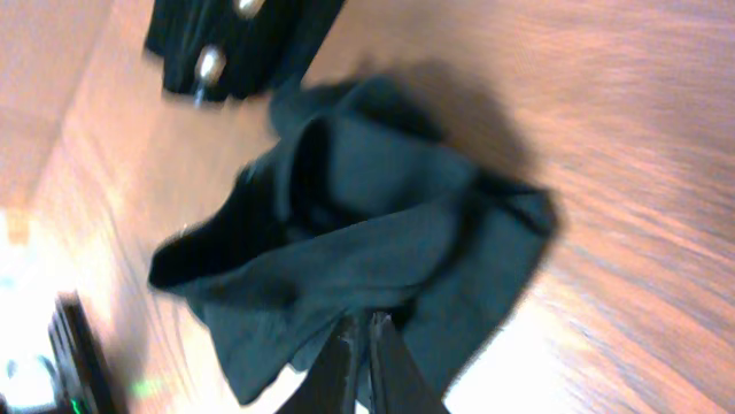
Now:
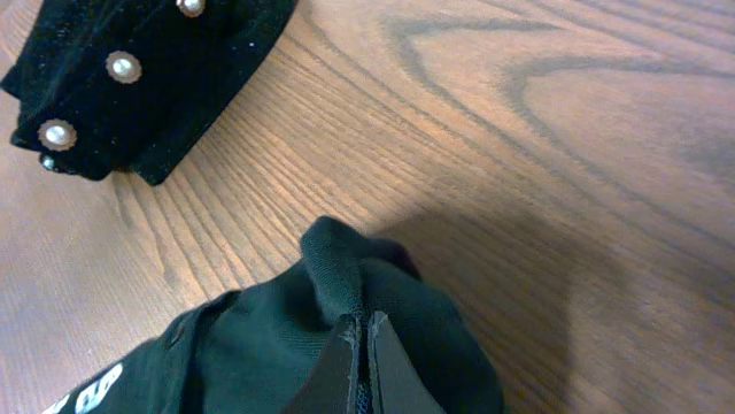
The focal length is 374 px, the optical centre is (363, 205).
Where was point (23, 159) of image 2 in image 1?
[166, 114]
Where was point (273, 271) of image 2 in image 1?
hidden
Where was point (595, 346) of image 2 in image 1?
out of view
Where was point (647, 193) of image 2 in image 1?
out of view
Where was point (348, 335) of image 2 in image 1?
on the gripper
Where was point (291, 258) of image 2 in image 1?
hidden
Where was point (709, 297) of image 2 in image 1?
out of view
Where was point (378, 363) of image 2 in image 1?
on the gripper
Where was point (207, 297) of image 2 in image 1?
hidden
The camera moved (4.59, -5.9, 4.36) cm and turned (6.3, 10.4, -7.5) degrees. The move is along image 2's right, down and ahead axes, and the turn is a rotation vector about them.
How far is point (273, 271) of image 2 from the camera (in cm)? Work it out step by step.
In image 1: hidden, so can't triangulate
Depth: about 24.2 cm
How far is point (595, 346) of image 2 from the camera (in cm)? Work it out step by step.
In image 1: out of view, so can't triangulate
Depth: about 16.4 cm
